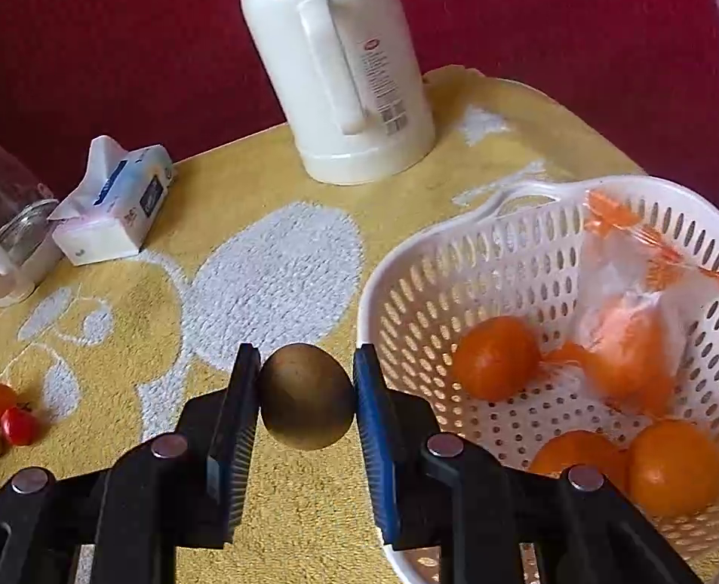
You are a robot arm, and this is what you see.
Question: Which is more close to camera, pixel (46, 51) or pixel (680, 262)?
Answer: pixel (680, 262)

Question: Which is more close to camera, pixel (327, 173) or pixel (191, 87)?
Answer: pixel (327, 173)

Question: Which is more close to camera, pixel (548, 115) or pixel (385, 408)?
Answer: pixel (385, 408)

Question: How far into the scene is pixel (155, 72), counting from the camera?
Answer: 781 millimeters

